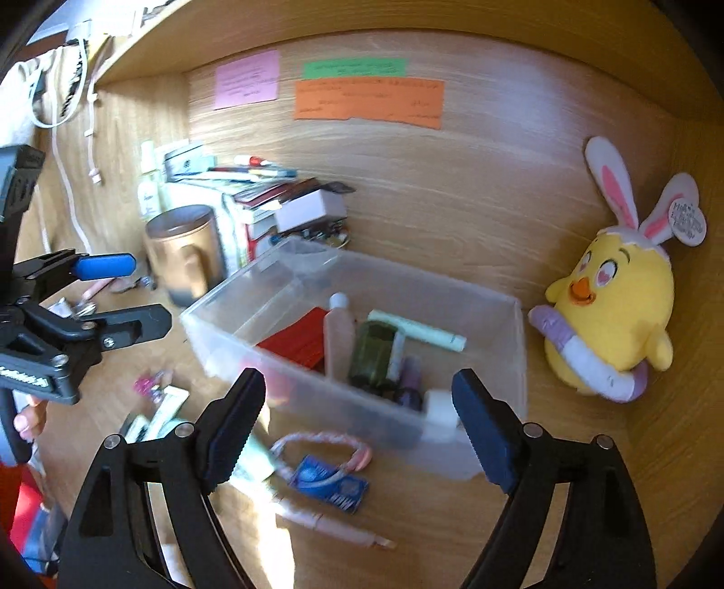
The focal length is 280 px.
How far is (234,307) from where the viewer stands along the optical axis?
0.25 m

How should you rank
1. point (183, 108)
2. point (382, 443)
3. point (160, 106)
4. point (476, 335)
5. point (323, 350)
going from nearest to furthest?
point (382, 443) → point (323, 350) → point (476, 335) → point (160, 106) → point (183, 108)

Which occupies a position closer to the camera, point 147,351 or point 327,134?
point 147,351

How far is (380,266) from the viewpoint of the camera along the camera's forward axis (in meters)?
0.28

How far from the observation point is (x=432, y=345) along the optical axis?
28.7 centimetres

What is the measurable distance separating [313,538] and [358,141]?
1.369ft

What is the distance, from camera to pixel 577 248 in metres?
0.27

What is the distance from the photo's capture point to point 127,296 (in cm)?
32.9

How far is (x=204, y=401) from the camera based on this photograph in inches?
8.54

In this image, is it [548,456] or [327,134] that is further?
[327,134]

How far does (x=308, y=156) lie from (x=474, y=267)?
28.2 centimetres

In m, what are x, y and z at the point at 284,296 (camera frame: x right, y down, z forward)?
(-0.085, -0.005, 0.323)

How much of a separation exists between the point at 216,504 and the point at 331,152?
0.41 metres

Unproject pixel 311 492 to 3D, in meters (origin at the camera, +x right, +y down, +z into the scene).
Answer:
(-0.030, 0.131, 0.157)

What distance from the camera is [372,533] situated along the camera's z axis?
0.457ft

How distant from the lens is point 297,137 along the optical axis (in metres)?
0.35

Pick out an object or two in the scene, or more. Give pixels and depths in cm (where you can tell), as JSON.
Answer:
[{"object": "blue packet", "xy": [331, 483], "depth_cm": 16.2}, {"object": "pink braided band", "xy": [321, 444]}]

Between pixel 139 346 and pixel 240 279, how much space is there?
16.8 cm
